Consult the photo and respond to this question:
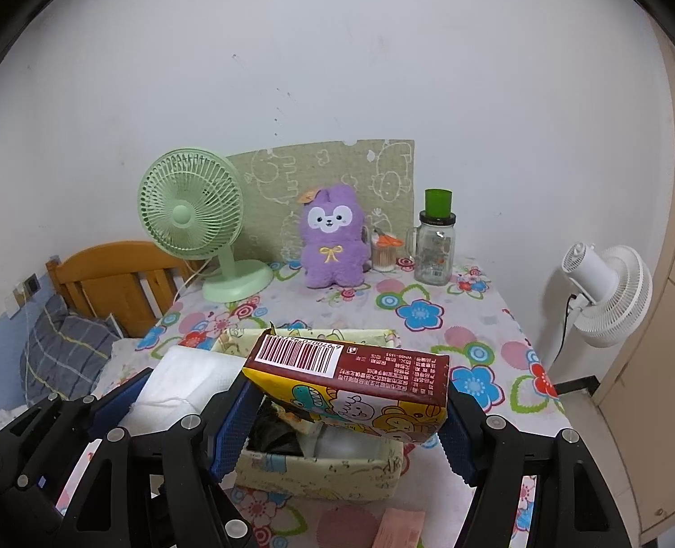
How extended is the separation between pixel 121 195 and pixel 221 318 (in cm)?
55.9

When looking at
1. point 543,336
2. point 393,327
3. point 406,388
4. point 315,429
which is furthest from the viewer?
point 543,336

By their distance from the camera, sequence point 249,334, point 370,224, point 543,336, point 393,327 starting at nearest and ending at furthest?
point 249,334
point 393,327
point 370,224
point 543,336

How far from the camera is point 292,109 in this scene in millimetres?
528

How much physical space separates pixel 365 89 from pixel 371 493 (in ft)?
2.192

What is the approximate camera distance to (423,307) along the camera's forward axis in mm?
473

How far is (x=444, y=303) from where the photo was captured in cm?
48.0

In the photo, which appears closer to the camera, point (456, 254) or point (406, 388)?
point (406, 388)

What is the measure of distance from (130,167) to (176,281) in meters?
0.385

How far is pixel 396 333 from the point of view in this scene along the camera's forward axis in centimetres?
42.0

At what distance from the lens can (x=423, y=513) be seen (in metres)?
0.176

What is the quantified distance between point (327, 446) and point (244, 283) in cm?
40.4

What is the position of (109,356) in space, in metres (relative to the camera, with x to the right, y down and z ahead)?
(-0.771, 0.255, 0.663)

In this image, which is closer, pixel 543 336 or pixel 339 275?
pixel 339 275

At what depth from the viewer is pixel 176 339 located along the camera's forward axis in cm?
44.5

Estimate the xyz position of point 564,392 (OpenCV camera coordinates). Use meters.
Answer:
(1.102, 0.547, 0.906)

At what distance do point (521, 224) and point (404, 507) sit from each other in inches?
26.83

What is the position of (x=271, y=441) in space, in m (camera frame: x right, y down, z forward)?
(-0.063, 0.156, 0.220)

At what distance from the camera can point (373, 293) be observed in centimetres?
52.8

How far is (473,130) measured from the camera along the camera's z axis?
0.512 meters

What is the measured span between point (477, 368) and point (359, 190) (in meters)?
0.444

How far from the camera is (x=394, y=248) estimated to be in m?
0.592

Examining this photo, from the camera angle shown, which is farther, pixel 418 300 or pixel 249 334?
pixel 418 300
